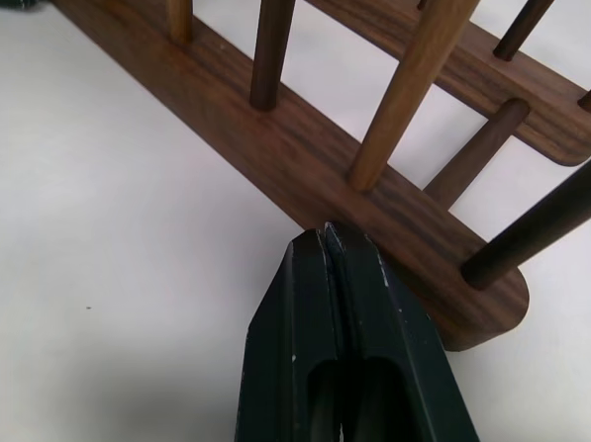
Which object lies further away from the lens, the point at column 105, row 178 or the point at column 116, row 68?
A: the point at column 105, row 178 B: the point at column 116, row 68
B: the point at column 116, row 68
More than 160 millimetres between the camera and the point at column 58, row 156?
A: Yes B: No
B: No
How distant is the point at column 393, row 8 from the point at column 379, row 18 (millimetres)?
8 millimetres
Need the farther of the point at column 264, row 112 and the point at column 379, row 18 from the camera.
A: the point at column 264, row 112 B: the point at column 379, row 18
B: the point at column 379, row 18
